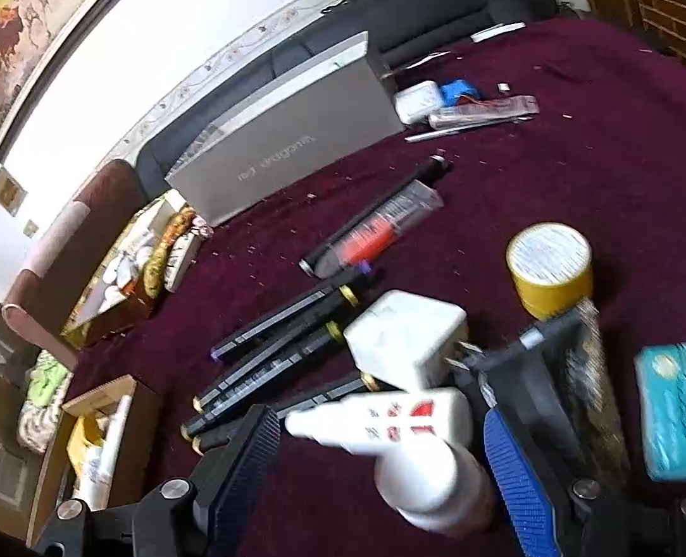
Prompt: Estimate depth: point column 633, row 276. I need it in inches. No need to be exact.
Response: 7 inches

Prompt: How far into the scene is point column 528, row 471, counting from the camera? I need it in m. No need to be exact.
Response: 0.08 meters

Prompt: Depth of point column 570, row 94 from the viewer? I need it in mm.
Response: 299 millimeters

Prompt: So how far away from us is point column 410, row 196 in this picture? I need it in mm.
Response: 293 millimeters

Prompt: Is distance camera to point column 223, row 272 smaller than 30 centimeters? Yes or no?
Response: No

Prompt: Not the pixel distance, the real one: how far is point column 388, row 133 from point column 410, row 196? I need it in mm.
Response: 150 millimeters

